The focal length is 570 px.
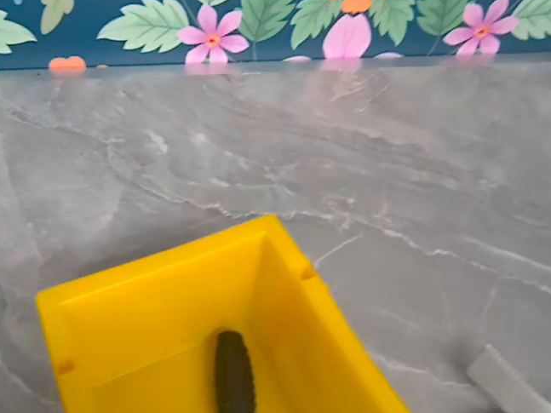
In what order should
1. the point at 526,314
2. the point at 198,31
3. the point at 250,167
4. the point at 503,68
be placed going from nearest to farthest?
the point at 526,314 < the point at 250,167 < the point at 198,31 < the point at 503,68

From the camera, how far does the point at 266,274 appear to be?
0.290 m

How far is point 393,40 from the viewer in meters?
0.544

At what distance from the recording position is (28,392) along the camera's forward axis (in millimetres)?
286

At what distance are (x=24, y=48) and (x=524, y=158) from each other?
410mm

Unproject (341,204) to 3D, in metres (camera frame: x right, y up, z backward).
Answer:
(0.040, 0.002, -0.411)

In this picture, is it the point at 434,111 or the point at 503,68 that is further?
the point at 503,68

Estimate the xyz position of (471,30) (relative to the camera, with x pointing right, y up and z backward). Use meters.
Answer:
(0.170, 0.151, -0.554)

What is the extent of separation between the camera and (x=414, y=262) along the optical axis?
389mm

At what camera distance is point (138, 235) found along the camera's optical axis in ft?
1.189

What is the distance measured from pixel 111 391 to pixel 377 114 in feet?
0.988

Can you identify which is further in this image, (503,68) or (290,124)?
(503,68)

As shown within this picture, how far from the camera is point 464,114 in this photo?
0.500m

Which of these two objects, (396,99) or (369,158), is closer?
(369,158)

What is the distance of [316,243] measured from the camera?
1.259ft

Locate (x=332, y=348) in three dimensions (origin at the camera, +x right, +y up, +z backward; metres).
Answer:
(0.021, -0.055, -0.255)

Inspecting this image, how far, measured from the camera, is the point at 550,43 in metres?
0.583

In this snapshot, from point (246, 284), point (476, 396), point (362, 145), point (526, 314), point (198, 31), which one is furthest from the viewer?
point (198, 31)

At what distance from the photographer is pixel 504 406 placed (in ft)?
1.055

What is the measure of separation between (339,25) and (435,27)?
0.290 ft

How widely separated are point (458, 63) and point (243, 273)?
348 mm

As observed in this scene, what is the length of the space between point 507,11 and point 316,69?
0.178 meters

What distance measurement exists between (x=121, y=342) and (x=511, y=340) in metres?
0.224
